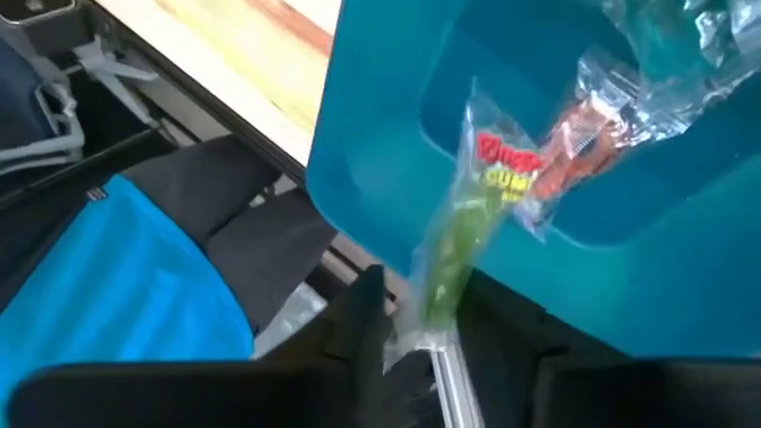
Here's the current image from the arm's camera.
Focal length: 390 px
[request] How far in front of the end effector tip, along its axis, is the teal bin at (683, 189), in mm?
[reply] Measured along the approach axis, the fingertips are short of the teal bin at (683, 189) by 36 mm.
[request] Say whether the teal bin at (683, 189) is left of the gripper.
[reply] no
